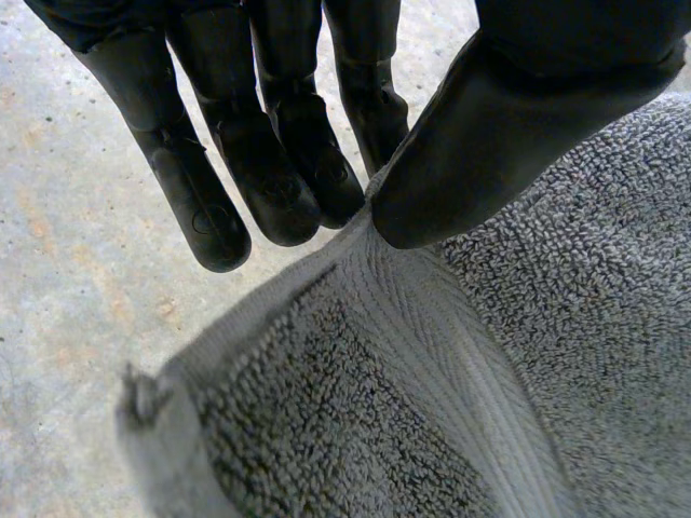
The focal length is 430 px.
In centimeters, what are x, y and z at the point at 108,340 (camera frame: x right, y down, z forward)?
(-33.6, 11.0, 59.4)

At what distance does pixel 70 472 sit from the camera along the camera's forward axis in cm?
54.9

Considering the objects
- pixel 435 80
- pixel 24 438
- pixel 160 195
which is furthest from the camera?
pixel 435 80

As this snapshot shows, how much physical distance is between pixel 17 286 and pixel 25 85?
304 mm

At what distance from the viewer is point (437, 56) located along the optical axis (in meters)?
0.893

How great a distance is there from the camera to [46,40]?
65.2 cm

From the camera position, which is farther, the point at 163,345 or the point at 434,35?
the point at 434,35

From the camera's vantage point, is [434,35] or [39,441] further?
[434,35]

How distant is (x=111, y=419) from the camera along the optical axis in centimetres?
57.5

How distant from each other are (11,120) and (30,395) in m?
0.394

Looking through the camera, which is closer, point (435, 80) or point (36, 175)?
point (36, 175)

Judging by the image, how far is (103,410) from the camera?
57.5 centimetres

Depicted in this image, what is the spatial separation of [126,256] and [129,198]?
9.1 cm

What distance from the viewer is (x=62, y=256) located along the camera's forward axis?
59.7 centimetres

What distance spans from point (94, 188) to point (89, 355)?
0.246 meters

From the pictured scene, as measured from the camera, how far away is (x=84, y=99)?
2.133 ft

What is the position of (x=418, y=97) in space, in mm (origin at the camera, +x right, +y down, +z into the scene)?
(146, -337, 861)

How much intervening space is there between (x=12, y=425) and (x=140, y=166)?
39.3 cm

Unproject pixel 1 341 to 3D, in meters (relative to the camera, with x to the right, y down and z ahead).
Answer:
(-0.455, 0.105, 0.554)

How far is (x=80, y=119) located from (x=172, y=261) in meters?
0.260

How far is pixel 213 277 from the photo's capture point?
2.157 feet

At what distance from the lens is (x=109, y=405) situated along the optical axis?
1.898 ft

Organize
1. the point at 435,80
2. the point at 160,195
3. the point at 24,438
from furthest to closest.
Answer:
1. the point at 435,80
2. the point at 160,195
3. the point at 24,438
